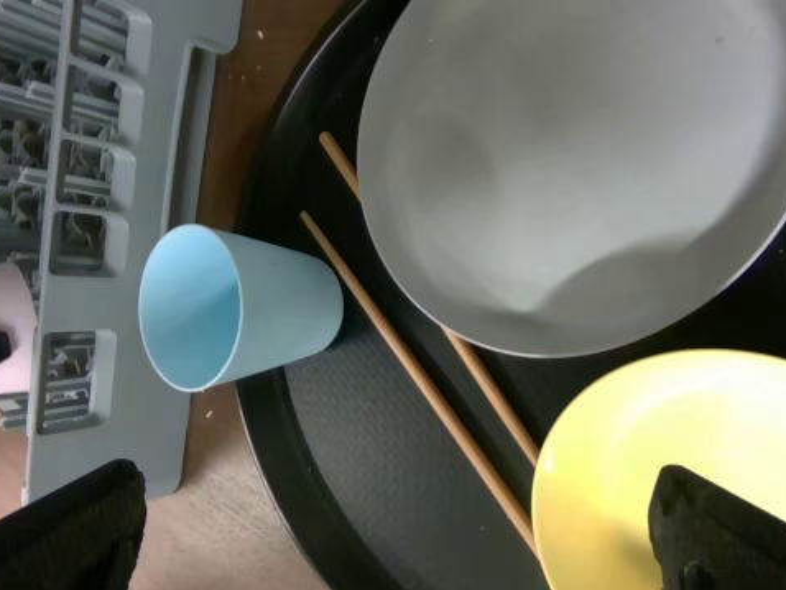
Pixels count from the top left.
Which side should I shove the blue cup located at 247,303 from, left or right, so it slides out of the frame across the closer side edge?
Right.
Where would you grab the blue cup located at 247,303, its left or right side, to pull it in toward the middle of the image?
Right.
